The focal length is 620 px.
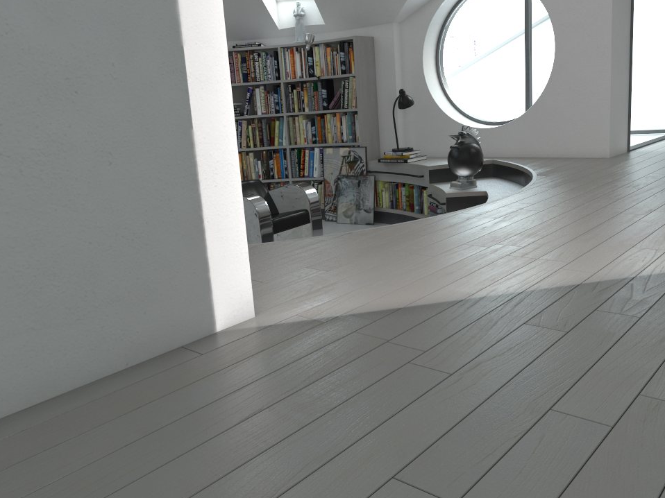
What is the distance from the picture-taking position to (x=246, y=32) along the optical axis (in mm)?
7191

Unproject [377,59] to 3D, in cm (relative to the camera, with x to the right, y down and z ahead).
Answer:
(50, -213, 687)

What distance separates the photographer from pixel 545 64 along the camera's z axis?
3968cm

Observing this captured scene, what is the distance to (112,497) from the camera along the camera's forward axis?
3.76 ft

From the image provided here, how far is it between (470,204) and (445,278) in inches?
126

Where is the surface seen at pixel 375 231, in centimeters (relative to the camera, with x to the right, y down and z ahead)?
(22, -9, 322)

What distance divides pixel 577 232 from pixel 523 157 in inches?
134

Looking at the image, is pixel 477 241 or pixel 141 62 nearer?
pixel 141 62

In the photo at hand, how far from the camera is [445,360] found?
161cm

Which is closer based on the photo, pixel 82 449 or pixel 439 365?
pixel 82 449

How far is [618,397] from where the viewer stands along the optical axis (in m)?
1.36

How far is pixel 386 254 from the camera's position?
2.74 meters

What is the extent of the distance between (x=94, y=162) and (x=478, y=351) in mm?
1123

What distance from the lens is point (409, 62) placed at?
6744 mm

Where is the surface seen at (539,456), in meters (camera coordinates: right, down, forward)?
(0.39, 0.39, 1.17)

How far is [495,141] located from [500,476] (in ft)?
18.2

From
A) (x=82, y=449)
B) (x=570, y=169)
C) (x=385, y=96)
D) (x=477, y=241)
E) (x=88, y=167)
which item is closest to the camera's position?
(x=82, y=449)

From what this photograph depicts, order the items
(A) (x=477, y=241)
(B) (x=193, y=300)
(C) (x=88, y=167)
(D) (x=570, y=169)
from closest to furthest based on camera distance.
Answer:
(C) (x=88, y=167) < (B) (x=193, y=300) < (A) (x=477, y=241) < (D) (x=570, y=169)

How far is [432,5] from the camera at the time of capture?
6404mm

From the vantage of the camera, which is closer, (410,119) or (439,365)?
(439,365)

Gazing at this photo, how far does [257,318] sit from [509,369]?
2.81ft

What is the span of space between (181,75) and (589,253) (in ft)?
5.73

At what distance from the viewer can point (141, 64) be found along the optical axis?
1.65 m
